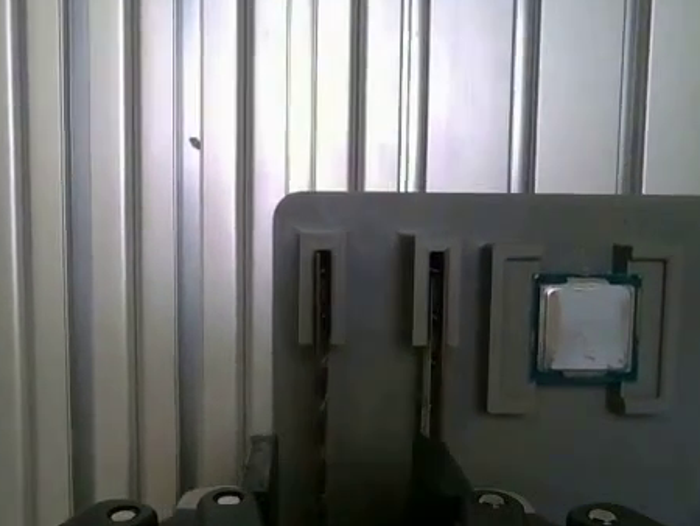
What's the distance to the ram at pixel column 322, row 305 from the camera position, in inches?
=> Roughly 7.7 inches.
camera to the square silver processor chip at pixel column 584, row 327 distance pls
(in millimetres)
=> Maybe 209 millimetres.
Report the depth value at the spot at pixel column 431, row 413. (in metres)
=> Depth: 0.214 metres.
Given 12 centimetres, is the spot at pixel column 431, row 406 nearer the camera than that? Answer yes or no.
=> No
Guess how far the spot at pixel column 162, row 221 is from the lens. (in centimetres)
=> 21.6 centimetres.
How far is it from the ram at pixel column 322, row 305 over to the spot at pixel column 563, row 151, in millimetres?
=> The distance is about 105 millimetres.
